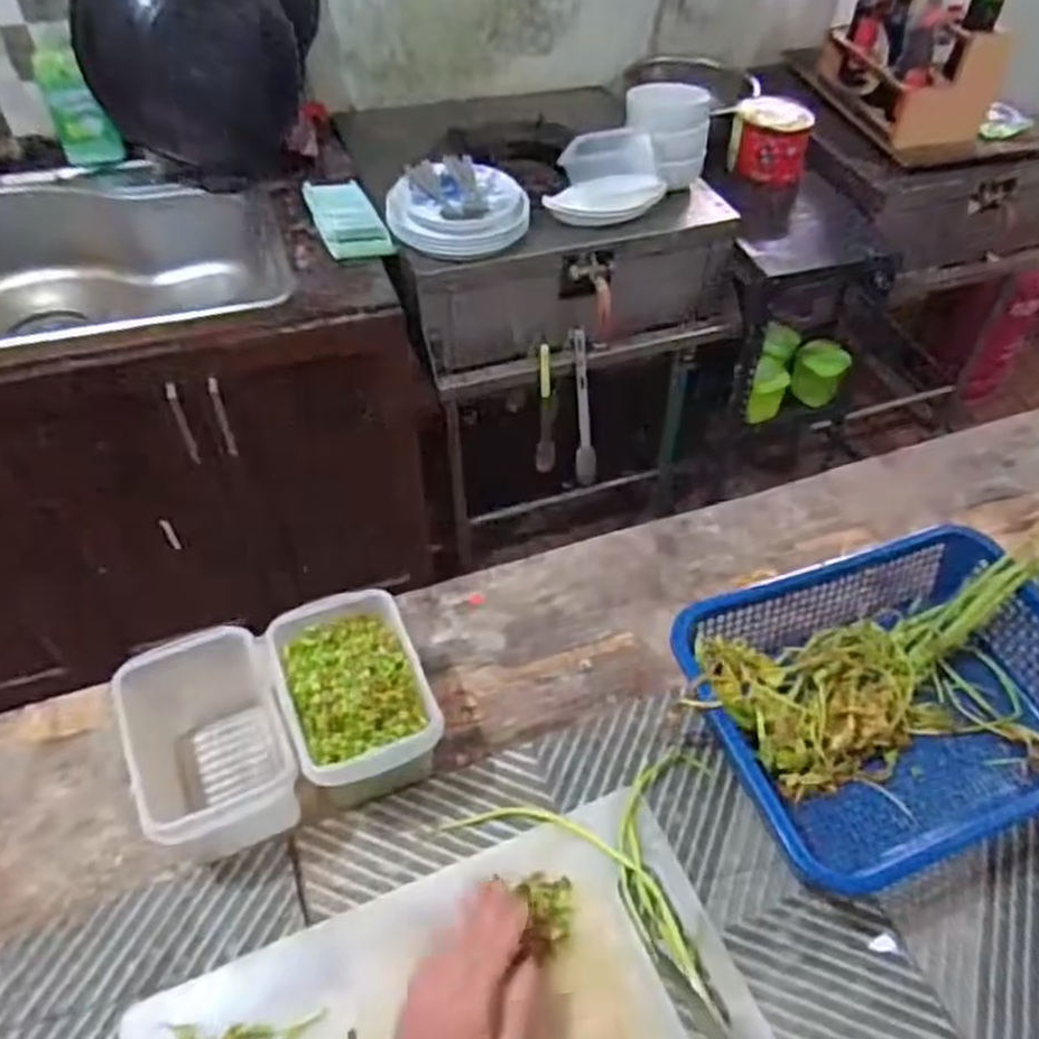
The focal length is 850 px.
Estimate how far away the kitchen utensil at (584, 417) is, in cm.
149.4
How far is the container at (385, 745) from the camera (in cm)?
70.0
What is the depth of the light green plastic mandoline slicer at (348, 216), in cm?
145.3
